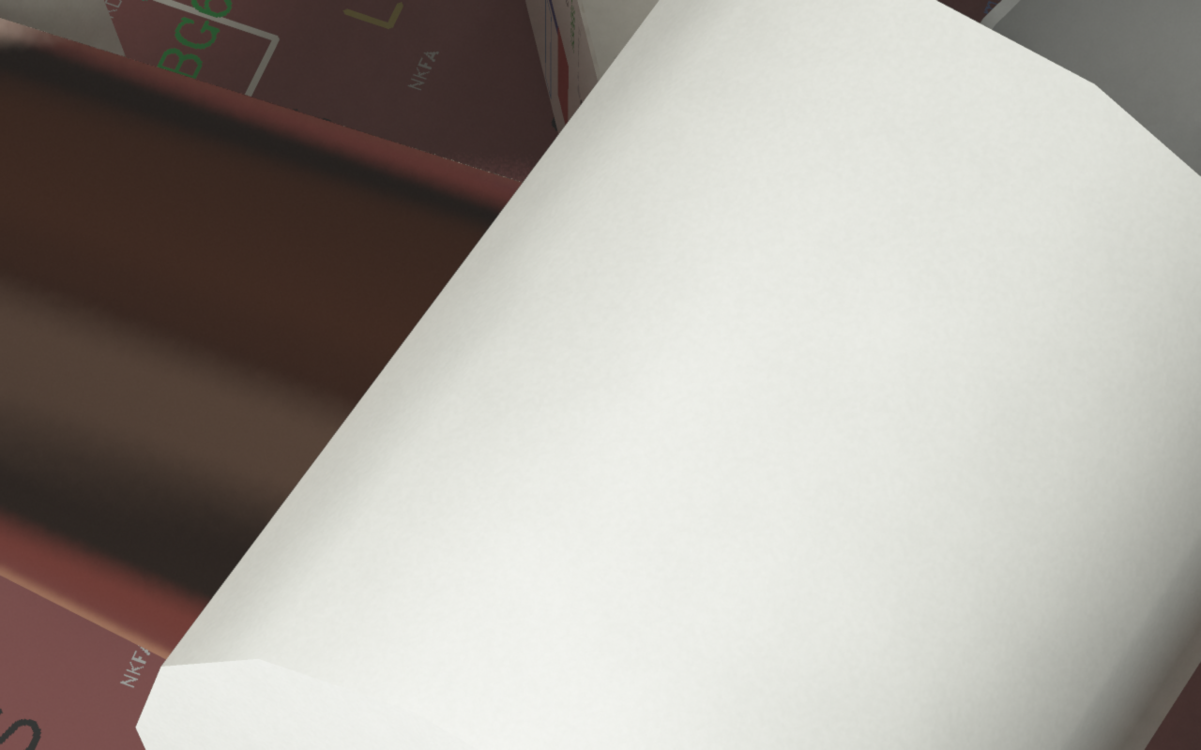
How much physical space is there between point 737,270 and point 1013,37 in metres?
0.566

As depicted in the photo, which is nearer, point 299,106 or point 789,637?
point 789,637

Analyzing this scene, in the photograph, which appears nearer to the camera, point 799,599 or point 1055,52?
point 799,599

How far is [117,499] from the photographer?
690mm

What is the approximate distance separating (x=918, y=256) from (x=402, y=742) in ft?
0.266

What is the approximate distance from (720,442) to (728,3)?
0.067 m

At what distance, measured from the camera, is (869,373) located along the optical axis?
0.596m

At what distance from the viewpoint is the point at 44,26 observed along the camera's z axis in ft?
2.893

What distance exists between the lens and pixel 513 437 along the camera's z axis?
0.597 meters

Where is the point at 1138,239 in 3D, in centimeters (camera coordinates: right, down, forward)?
(6.2, -1.6, 61.2)

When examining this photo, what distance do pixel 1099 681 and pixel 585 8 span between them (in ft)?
1.677

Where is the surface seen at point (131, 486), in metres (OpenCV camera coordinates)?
(-0.060, 0.014, 0.687)

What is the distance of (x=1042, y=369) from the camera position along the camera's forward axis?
1.980 feet

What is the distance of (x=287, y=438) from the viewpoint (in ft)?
2.144

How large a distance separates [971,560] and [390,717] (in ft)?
0.222

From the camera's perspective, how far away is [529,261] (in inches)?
24.35

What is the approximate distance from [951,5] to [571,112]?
0.338ft

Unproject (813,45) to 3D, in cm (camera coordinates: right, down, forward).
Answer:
(2.5, -3.8, 62.2)

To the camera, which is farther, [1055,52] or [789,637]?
[1055,52]

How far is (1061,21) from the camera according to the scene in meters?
1.167

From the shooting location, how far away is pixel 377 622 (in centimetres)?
58.5
